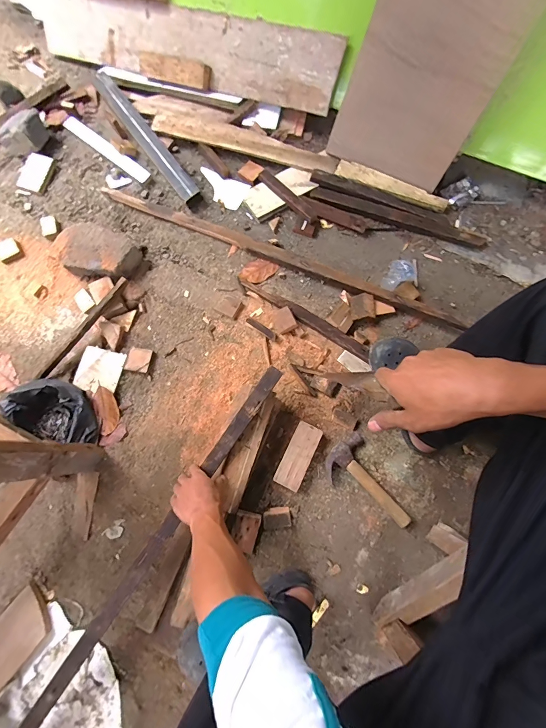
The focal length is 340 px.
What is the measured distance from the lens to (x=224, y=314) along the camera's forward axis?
2.879 feet

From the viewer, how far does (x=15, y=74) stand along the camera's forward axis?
1117 mm

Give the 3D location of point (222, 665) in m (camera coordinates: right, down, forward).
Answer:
(-0.042, 0.245, 0.274)

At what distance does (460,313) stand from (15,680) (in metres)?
1.292

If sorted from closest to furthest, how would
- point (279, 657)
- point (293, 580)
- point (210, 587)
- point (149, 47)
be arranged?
point (279, 657)
point (210, 587)
point (293, 580)
point (149, 47)

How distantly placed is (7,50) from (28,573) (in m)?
1.639

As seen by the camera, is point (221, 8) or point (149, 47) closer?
point (221, 8)

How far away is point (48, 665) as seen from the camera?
0.697 m

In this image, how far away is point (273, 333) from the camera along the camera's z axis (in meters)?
0.847

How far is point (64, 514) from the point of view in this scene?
778 mm

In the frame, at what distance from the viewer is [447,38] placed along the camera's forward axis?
76.6 centimetres

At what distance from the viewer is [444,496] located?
765 millimetres

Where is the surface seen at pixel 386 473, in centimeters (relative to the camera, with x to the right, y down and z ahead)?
(26.3, 25.3, 77.7)

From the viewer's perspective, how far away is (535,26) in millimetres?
734

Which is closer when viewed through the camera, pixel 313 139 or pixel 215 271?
pixel 215 271

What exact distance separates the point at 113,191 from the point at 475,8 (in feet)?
3.146

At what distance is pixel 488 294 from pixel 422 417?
751 millimetres

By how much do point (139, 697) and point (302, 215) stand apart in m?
1.182

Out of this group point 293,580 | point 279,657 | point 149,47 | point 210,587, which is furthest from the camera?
point 149,47

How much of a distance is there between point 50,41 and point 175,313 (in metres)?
1.051

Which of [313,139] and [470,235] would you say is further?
[313,139]

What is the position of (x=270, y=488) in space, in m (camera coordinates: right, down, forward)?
(-0.007, 0.289, 0.777)

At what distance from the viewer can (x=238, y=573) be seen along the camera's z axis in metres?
0.364
